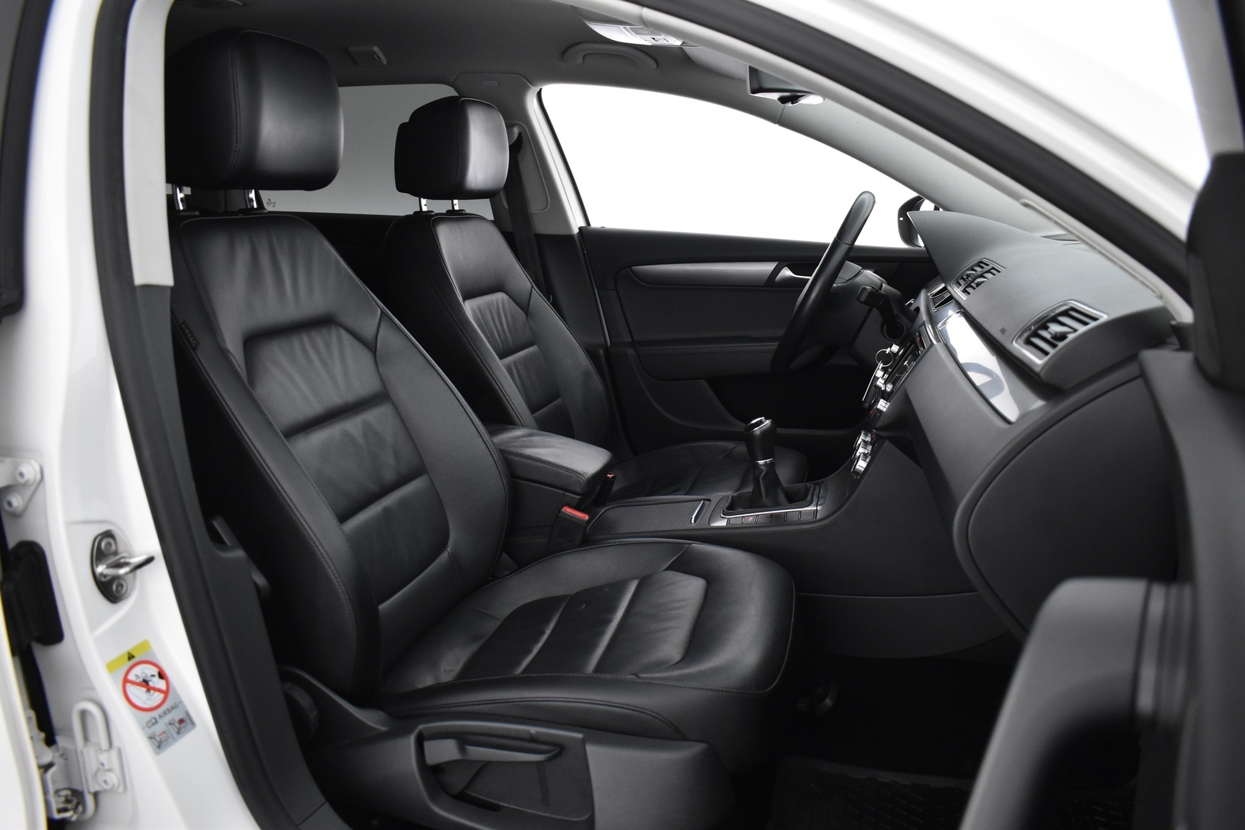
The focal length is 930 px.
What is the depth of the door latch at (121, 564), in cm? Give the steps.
Edges: (149, 554), (113, 603)
Physical size ≈ 6.1 cm
Size in pixels = √((149 − 113)² + (603 − 554)²) = 61 px
Distance = focal length × physical size ÷ size in pixels = 930 × 6.1 ÷ 61 = 93.0 cm
